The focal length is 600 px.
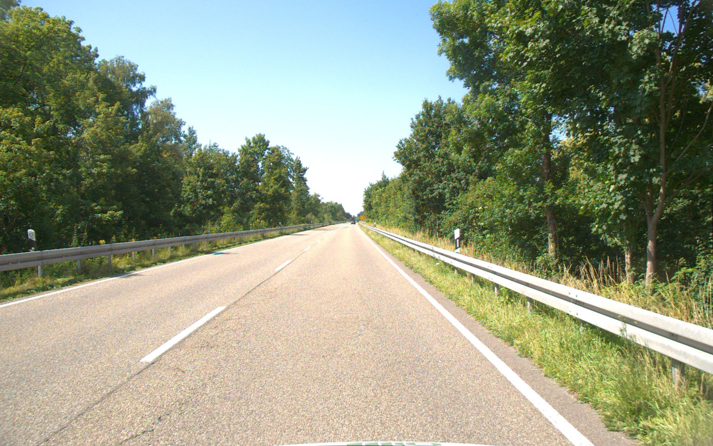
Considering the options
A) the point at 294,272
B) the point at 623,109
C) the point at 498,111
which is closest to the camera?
the point at 623,109

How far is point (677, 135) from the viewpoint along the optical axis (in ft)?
45.3

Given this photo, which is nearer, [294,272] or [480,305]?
[480,305]

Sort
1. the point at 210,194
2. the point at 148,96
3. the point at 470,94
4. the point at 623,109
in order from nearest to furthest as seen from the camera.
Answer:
the point at 623,109
the point at 470,94
the point at 210,194
the point at 148,96

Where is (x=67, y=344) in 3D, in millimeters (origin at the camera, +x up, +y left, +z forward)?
(-1474, 3659, 7426)

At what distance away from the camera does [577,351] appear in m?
6.12

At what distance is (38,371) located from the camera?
6221 mm

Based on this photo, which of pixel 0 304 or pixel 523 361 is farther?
pixel 0 304

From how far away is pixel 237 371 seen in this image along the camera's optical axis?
6.12 meters

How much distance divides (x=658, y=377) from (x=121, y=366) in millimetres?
5221

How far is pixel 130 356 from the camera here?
22.4 feet

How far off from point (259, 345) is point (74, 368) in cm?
210

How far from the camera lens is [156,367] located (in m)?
6.22

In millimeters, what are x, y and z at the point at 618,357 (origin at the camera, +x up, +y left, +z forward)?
(-1181, -2299, 5373)

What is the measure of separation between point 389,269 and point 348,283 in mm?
4323

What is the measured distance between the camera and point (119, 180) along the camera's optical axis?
27051mm

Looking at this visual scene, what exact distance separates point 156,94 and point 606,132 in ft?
215

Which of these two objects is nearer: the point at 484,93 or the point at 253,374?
the point at 253,374

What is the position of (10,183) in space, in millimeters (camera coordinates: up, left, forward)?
(1104, 11229, 19110)

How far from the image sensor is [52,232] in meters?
19.9

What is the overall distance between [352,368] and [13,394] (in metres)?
3.13

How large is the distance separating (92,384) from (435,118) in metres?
40.8

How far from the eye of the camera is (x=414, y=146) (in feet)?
149
